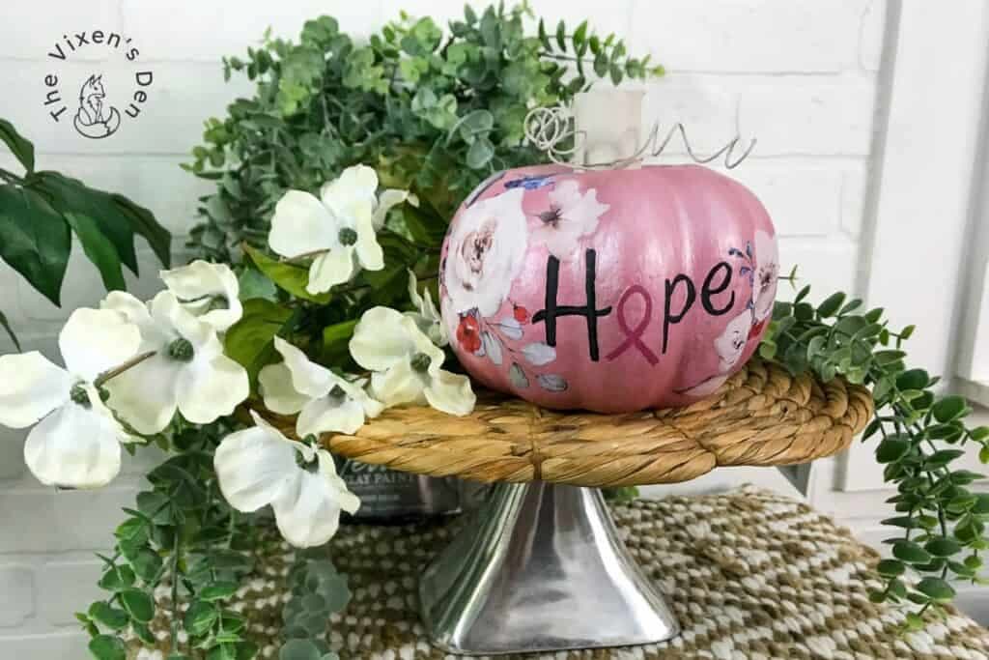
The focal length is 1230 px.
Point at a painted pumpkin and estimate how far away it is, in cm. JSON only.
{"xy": [609, 284], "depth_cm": 65.2}
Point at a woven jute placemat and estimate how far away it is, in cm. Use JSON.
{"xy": [619, 442], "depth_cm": 64.9}
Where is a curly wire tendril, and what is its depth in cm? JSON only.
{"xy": [561, 131], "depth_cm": 79.3}
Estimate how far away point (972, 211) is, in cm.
106.6
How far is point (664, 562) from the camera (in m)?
0.908
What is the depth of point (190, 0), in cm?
94.1
